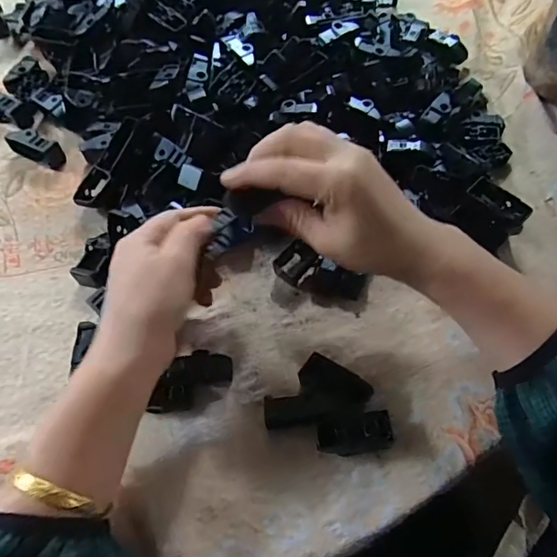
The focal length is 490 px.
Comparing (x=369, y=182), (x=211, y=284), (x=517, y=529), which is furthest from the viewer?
(x=517, y=529)

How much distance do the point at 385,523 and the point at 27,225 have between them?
1.211 ft

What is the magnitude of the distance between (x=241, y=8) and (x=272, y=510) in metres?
0.467

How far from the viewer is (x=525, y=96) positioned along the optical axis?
475mm

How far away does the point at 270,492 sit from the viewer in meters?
0.300

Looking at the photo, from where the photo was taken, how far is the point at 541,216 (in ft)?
1.316

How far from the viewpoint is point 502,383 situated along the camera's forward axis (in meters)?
0.303

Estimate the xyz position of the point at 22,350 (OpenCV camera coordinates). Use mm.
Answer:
(-186, 54, 371)

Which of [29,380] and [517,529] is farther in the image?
[517,529]

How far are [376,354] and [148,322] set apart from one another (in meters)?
0.163

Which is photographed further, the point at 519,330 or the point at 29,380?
the point at 29,380

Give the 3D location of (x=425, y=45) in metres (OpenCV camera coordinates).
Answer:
(0.154, -0.242, 0.505)

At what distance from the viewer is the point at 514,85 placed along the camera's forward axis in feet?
1.597

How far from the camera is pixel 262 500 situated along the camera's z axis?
0.298 metres

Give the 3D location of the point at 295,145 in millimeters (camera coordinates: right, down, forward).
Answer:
(11, -78, 292)

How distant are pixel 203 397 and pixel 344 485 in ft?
0.361

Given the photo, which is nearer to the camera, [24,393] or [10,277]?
[24,393]

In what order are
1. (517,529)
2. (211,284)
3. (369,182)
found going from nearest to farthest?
(369,182), (211,284), (517,529)

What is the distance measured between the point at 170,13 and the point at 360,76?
19.0 centimetres

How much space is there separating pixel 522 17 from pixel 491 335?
45.0 cm

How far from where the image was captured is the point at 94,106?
1.561 feet

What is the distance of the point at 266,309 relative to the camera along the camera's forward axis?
373 millimetres

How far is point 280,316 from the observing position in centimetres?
36.9
